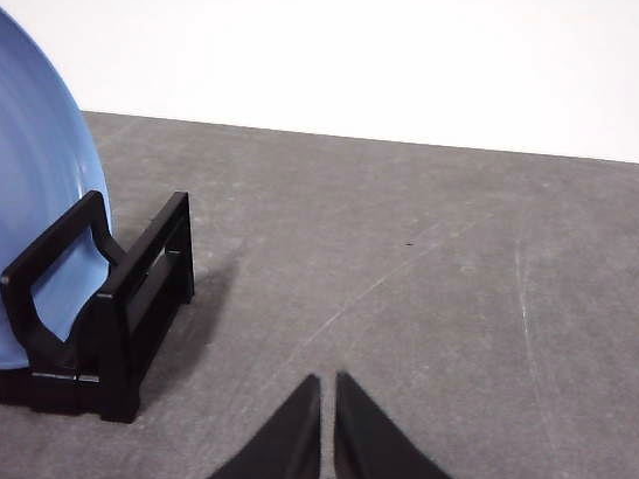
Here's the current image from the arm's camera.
To keep away from the blue plate near (21, 160), should the gripper head left or head right?
Right
Which sideways direction is away from the black rack near (91, 372) for the gripper, left or right?
Right
Toward the black rack near (91, 372) in the image: is the blue plate near (21, 160) moved up or down?
Down
